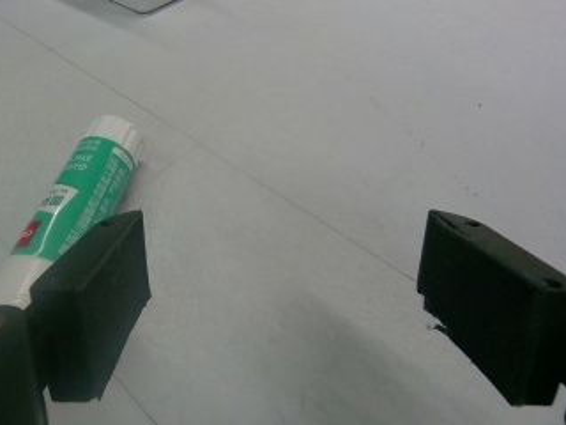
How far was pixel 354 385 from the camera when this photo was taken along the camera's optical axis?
12.5 cm

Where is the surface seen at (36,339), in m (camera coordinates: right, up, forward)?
(-0.041, -0.021, 0.061)

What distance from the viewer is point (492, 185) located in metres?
0.185

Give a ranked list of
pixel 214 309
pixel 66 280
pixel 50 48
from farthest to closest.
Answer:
1. pixel 50 48
2. pixel 214 309
3. pixel 66 280

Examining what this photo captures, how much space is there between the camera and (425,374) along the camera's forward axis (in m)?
0.129

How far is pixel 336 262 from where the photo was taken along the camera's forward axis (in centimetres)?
15.2

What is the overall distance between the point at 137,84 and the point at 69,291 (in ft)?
0.608

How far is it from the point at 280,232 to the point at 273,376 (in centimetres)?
5.6

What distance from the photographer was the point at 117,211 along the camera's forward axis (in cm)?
15.8

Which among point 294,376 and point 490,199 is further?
point 490,199

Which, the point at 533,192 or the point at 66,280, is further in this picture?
the point at 533,192

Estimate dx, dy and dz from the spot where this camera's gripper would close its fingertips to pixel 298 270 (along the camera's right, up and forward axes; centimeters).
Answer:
(0.7, -1.6, 3.6)

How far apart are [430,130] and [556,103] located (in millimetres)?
80

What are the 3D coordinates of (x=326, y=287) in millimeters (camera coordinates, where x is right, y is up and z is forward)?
(16, -28, 145)

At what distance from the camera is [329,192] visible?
0.570ft

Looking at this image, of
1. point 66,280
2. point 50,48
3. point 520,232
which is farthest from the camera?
point 50,48

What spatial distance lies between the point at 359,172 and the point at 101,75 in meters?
0.160

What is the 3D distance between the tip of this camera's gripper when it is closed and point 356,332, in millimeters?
50

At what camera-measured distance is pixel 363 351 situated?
0.132 m

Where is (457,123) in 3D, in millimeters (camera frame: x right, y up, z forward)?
(91, 47, 210)

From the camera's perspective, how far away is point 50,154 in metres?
0.176

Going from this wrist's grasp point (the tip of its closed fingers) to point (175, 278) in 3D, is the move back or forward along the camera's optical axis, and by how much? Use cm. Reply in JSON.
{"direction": "forward", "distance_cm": 2.9}

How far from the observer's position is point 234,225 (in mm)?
158

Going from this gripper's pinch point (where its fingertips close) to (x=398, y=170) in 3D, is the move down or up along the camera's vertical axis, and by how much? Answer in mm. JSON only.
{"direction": "up", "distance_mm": 26}

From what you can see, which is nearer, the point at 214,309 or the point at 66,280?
the point at 66,280

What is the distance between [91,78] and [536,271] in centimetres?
23.2

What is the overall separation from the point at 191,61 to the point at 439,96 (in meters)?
0.147
